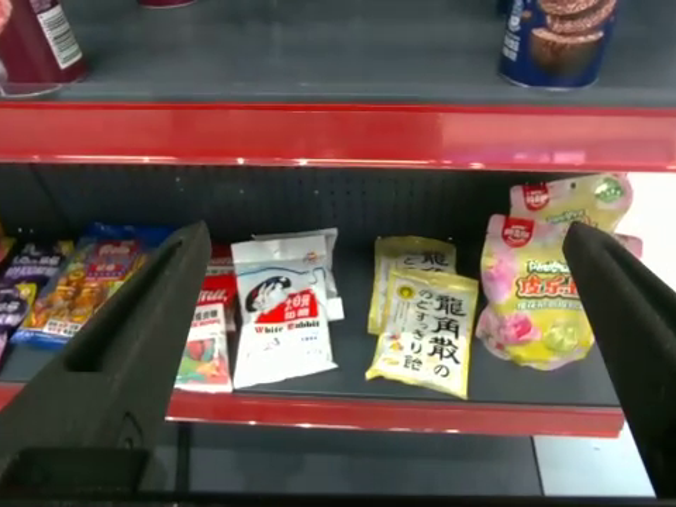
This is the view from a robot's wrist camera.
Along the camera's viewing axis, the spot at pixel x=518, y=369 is 0.624 m out.
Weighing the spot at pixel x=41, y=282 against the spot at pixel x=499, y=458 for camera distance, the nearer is the spot at pixel x=41, y=282.
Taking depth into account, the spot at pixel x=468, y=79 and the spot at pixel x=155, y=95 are 0.218 m apart.
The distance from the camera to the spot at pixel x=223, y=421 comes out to 0.633 m.
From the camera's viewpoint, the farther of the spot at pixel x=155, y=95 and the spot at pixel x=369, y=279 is the spot at pixel x=369, y=279.
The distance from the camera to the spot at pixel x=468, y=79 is 0.322 m.
